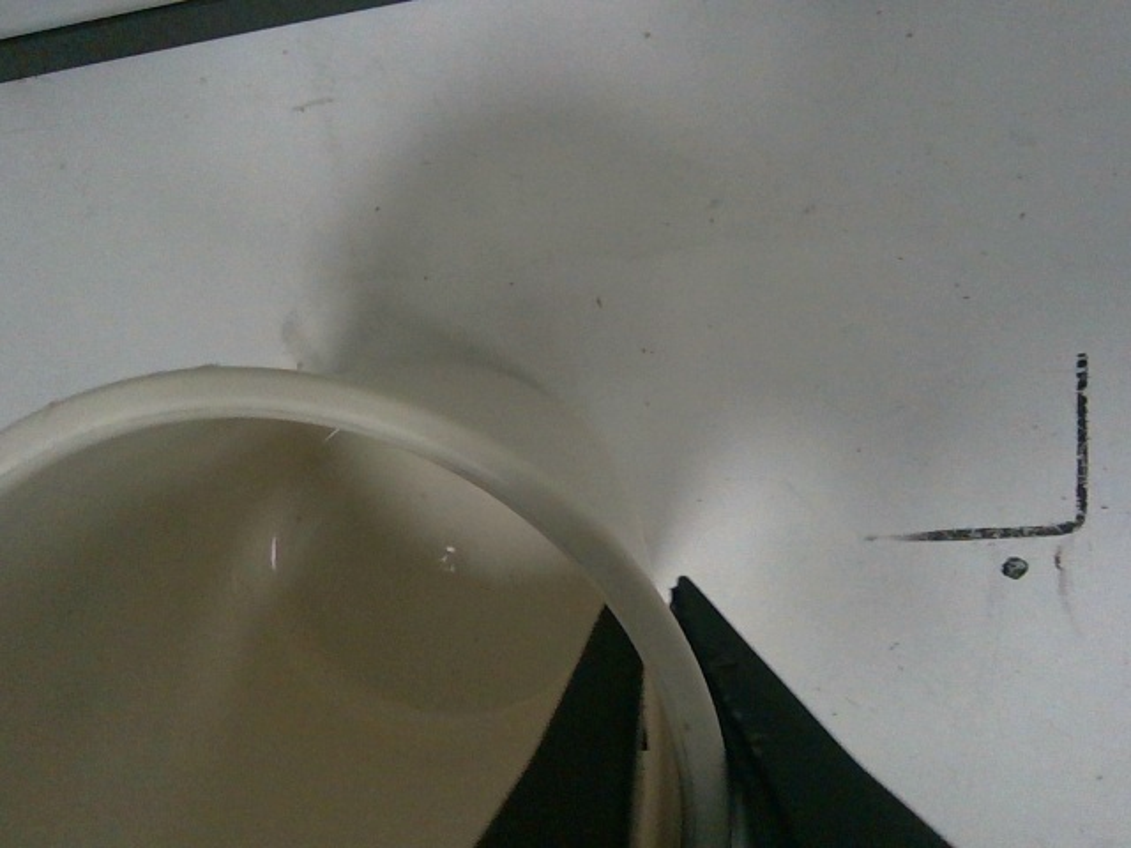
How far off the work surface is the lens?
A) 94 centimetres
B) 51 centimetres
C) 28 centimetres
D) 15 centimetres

D

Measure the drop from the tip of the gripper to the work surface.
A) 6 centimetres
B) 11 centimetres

A

